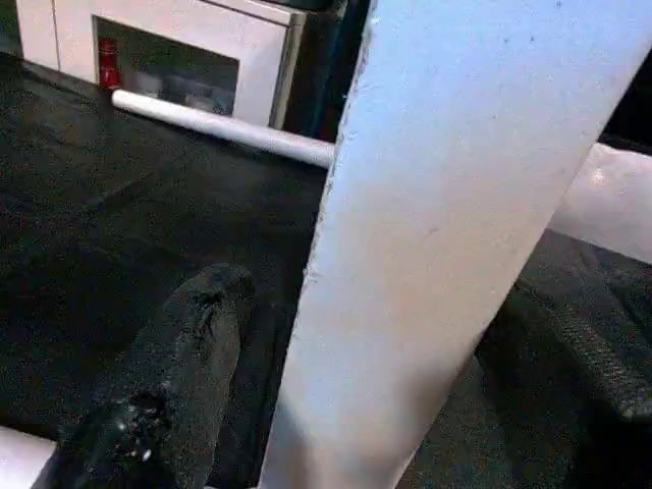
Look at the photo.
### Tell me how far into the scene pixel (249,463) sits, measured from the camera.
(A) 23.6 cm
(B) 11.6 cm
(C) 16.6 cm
(A)

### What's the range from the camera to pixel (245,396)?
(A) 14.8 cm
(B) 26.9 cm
(B)

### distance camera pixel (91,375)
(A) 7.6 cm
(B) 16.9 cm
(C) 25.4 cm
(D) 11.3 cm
(C)

